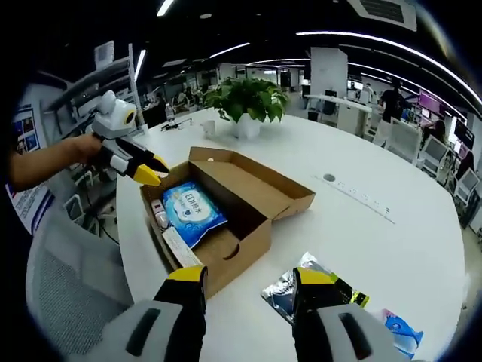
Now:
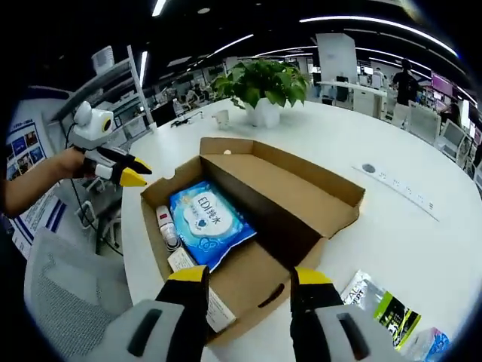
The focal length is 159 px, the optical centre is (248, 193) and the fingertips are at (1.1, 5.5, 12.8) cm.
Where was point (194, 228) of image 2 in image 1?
[181, 216]
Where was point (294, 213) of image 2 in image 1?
[251, 203]
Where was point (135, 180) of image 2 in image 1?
[148, 177]
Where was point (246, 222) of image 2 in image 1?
[220, 212]
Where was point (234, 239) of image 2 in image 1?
[210, 224]
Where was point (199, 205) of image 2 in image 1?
[186, 199]
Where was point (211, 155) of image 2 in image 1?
[197, 161]
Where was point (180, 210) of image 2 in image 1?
[171, 202]
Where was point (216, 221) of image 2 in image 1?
[198, 211]
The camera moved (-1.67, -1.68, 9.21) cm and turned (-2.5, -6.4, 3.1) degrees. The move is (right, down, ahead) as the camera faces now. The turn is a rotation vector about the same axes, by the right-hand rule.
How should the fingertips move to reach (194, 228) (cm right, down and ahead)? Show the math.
In image 1: (181, 216)
Lens distortion: small
With the camera's turn undone = (181, 216) rotated by (2.5, 6.4, -3.1) degrees = (202, 211)
Parallax in y = 211 − 228 = -17 px
Pixels from centre = 211 − 193 = 18 px
Depth = (focal length × move down − pixels from centre × move ahead) / parallax = (159 × (-1.68) − 18 × 9.21) / (-17) = (-267.12 − 165.78) / (-17) = -432.9 / (-17) = 25.5 cm
Right of the camera ≈ -9.1 cm
Down from the camera ≈ 5.9 cm
From the fingertips = (right, down, depth) − fingertips = (-9.1, 5.9, 25.5) − (1.1, 5.5, 12.8) = (-10.2, 0.4, 12.7) cm
Would closing now pinch that exact spot? no
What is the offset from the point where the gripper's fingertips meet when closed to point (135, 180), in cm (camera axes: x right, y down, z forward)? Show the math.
In image 1: (148, 177)
Lens distortion: too large to triangulate
Depth ≈ 21.7 cm
Right of the camera ≈ -18.9 cm
Down from the camera ≈ -2.2 cm
From the fingertips = (right, down, depth) − fingertips = (-18.9, -2.2, 21.7) − (1.1, 5.5, 12.8) = (-20.0, -7.7, 8.9) cm
Would closing now pinch that exact spot? no
